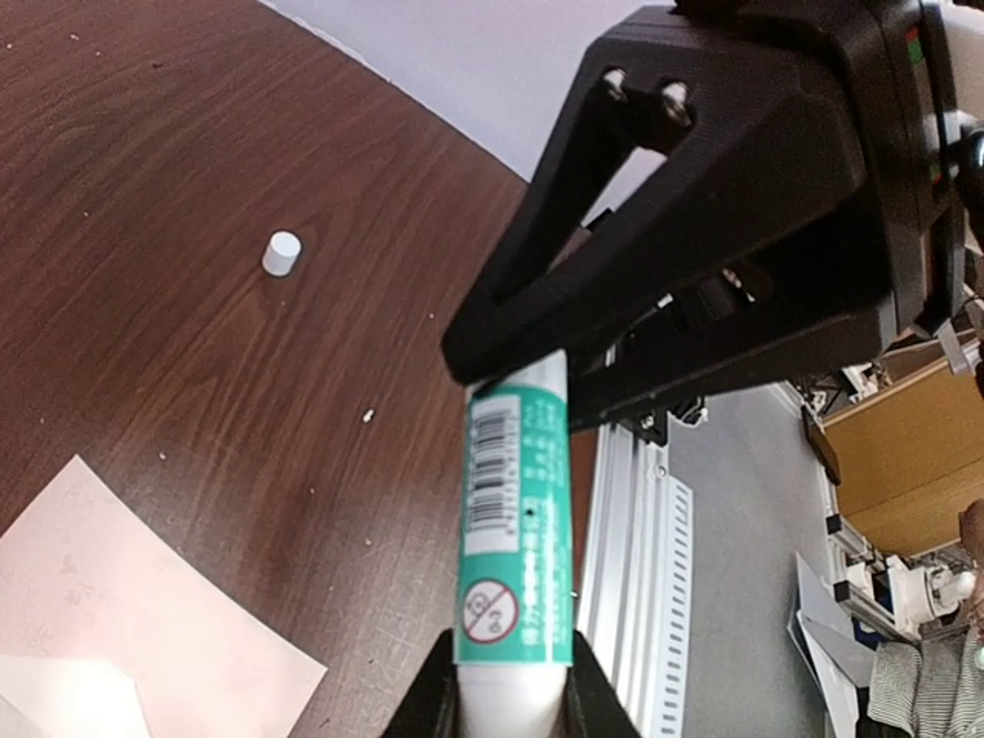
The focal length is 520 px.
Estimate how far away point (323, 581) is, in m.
0.243
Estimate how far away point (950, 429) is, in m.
1.898
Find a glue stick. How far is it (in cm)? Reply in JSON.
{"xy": [514, 623], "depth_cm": 7.1}
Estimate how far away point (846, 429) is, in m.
2.480
